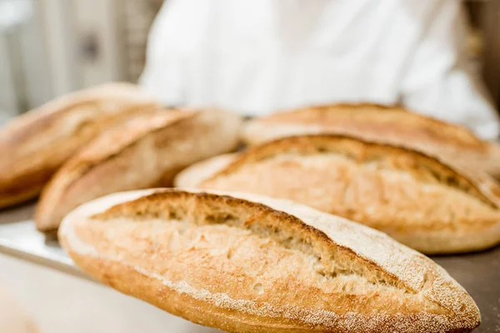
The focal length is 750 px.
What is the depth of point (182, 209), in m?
0.566
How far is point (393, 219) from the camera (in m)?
0.590
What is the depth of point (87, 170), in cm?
65.5
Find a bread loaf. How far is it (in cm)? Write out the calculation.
Position in the image: (137, 158)
Endpoints: (37, 206), (235, 115)
Span in pixels = √((235 − 37)² + (206 − 115)²) = 218 px
Physical span ≈ 20.0 cm
Depth = focal length × physical span / span in pixels = 750 × 20.0 / 218 = 68.8 cm
